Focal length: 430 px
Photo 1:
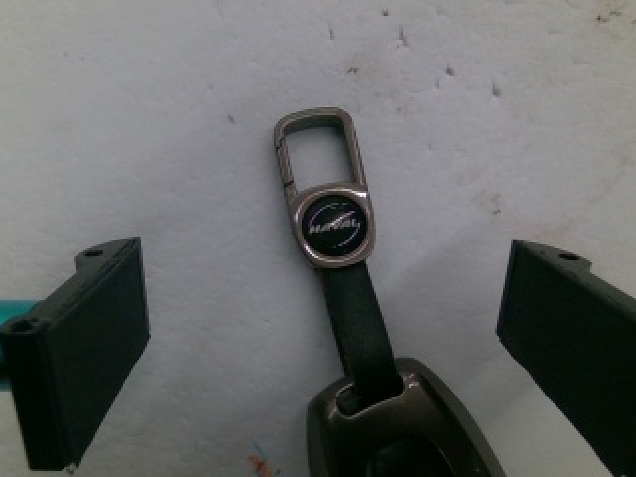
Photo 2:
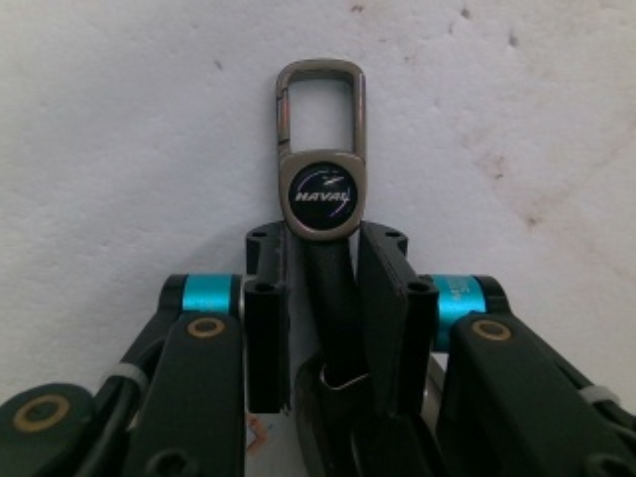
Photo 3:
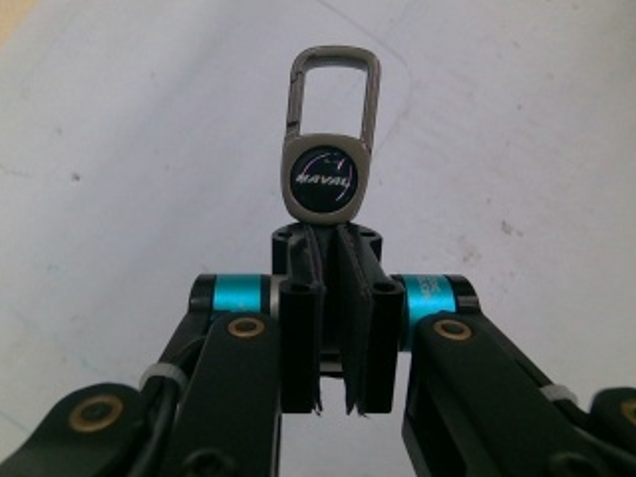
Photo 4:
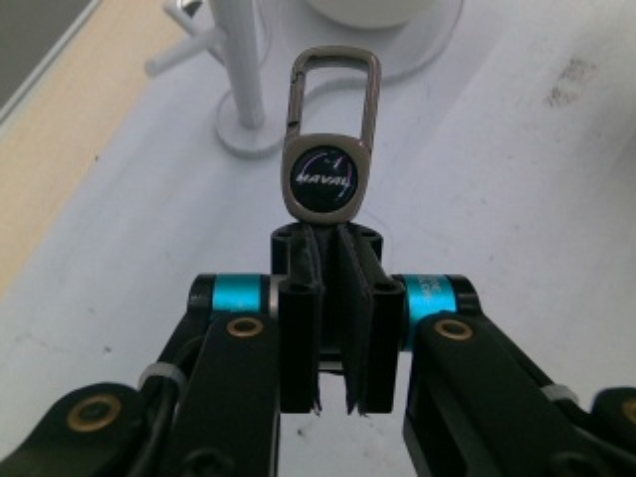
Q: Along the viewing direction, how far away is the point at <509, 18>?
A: 371 mm
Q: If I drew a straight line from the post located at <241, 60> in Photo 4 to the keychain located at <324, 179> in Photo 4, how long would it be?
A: 143 mm
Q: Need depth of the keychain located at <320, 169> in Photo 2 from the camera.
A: 88 mm
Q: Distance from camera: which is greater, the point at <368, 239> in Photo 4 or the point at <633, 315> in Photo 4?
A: The point at <633, 315> in Photo 4
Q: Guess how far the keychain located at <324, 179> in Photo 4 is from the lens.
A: 123 mm
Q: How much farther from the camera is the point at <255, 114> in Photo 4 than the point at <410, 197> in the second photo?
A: 192 mm
